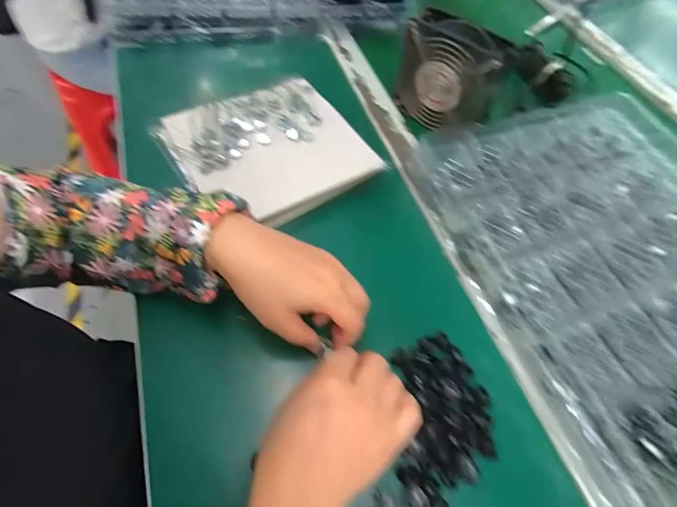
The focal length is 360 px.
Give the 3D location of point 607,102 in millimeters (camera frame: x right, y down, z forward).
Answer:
(335, -188, 451)

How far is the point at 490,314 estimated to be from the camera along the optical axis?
0.337 metres

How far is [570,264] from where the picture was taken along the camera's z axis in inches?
13.59

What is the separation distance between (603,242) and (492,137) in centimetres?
15.7

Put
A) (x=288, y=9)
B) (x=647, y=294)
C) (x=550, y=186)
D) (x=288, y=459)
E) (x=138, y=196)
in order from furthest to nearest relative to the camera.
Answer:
(x=288, y=9) → (x=550, y=186) → (x=647, y=294) → (x=138, y=196) → (x=288, y=459)

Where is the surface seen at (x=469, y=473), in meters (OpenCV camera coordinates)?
(0.099, 0.167, 0.274)

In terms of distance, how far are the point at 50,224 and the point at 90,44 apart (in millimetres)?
844

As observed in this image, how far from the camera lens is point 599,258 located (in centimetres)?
35.2

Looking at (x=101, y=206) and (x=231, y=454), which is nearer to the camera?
(x=101, y=206)

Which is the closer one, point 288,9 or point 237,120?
point 237,120

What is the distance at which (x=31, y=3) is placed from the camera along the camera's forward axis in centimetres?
80.3

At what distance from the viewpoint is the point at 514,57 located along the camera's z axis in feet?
1.934

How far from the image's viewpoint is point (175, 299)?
0.324 meters

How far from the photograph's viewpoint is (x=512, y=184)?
375mm

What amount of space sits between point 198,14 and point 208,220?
17.48 inches

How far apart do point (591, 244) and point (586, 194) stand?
0.066m

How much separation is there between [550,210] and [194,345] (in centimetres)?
37.5

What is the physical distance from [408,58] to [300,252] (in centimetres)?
31.0

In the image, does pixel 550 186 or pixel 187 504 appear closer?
pixel 187 504

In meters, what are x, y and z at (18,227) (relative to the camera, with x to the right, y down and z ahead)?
(-0.217, -0.018, 0.245)

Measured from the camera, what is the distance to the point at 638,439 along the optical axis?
26.2 centimetres

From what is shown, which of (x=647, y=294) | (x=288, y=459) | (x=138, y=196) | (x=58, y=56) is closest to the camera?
(x=288, y=459)

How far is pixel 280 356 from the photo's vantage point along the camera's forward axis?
34.6 centimetres
